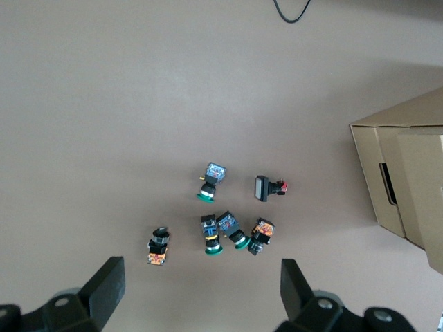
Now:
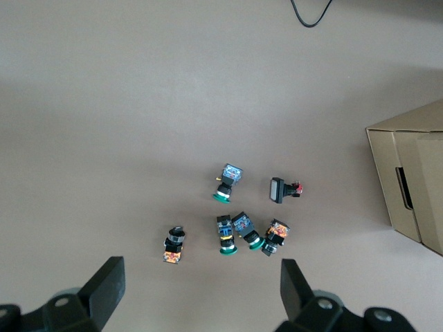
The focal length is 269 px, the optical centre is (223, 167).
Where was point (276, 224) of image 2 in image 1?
[262, 223]
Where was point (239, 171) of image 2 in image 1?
[222, 170]
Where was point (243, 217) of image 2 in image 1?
[228, 216]
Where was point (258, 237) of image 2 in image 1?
[244, 236]
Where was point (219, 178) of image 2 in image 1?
[203, 178]
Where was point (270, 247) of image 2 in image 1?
[256, 247]
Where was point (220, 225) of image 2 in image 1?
[204, 225]
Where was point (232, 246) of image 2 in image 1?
[217, 246]
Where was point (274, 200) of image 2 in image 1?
[259, 198]
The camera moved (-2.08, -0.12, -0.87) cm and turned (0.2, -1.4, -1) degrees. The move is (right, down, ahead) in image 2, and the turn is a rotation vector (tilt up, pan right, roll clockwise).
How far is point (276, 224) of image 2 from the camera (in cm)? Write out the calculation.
Match in image 1: (262, 223)
Lens distortion: small
With the camera's turn undone = (262, 223) rotated by (-0.2, 1.4, 1) degrees = (268, 225)
Parallax in x = 268 - 276 = -8 px, too small to triangulate
Depth ~ 57.4 cm
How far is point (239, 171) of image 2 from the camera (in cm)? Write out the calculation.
Match in image 1: (222, 170)
Lens distortion: small
With the camera's turn undone = (222, 170) rotated by (-0.2, 1.4, 1) degrees = (229, 171)
Parallax in x = 229 - 239 = -10 px
Pixels from centre = 229 - 223 = 6 px
Depth = (focal length * move right - pixels from centre * move ahead) / parallax = (269 * (-2.08) - 6 * (-0.87)) / (-10) = (-559.52 - (-5.22)) / (-10) = -554.3 / (-10) = 55.4 cm
